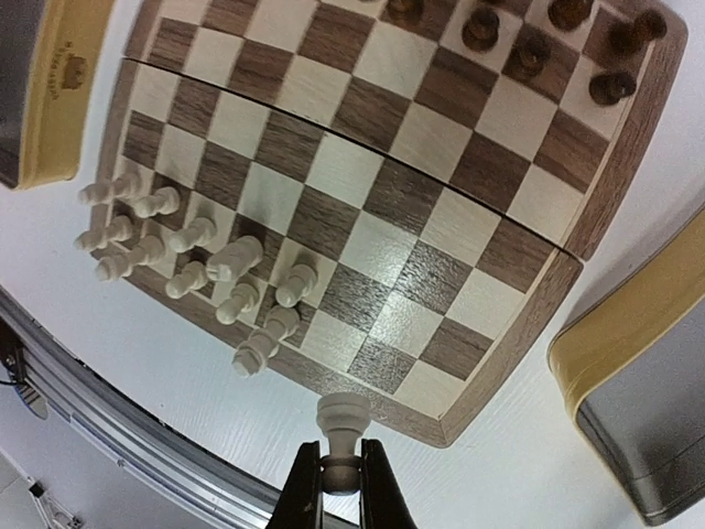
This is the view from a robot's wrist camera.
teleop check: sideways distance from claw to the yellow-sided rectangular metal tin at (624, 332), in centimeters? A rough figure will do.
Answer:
To be in line with the yellow-sided rectangular metal tin at (624, 332), the fingertips should slide 14 cm right.
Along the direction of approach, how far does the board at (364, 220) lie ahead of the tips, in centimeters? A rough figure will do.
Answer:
The board at (364, 220) lies ahead of the gripper tips, along the gripper axis, by 11 cm.
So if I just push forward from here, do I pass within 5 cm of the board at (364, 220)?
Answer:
yes
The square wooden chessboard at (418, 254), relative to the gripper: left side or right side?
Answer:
With the gripper as reference, the square wooden chessboard at (418, 254) sits to the right.
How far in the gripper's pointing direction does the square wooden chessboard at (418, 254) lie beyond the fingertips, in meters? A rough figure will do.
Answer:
The forward distance from the fingertips along the gripper's axis to the square wooden chessboard at (418, 254) is 0.10 m.
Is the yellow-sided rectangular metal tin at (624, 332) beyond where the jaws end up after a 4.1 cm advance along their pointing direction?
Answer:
yes
